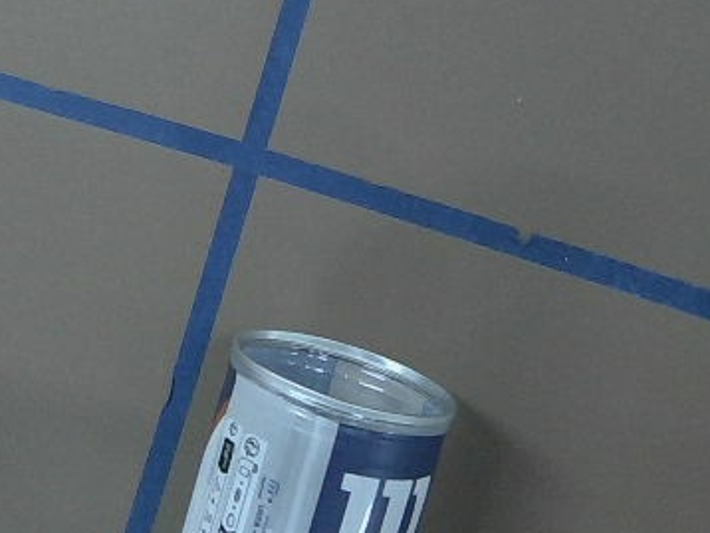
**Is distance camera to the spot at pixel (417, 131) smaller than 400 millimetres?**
yes

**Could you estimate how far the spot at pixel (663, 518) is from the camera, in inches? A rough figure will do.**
13 inches

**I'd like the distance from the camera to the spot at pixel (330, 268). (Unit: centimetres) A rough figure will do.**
34 centimetres

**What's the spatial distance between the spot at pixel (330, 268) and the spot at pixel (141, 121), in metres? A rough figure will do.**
0.09 metres

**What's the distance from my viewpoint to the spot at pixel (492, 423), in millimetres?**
336 millimetres

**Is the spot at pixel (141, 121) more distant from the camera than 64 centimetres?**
no

